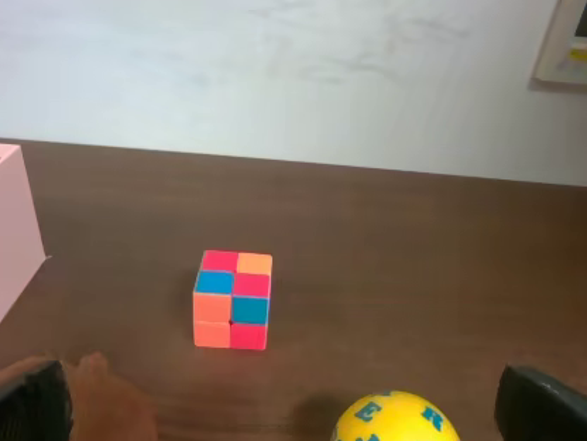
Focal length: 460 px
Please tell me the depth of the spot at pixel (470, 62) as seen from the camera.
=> 22.3 in.
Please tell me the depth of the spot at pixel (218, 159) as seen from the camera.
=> 24.0 in.
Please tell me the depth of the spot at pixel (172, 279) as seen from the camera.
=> 15.2 in.
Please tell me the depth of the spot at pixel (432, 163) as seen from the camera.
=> 25.1 in.
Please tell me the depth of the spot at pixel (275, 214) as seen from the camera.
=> 19.6 in.
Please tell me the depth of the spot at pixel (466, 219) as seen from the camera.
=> 21.1 in.
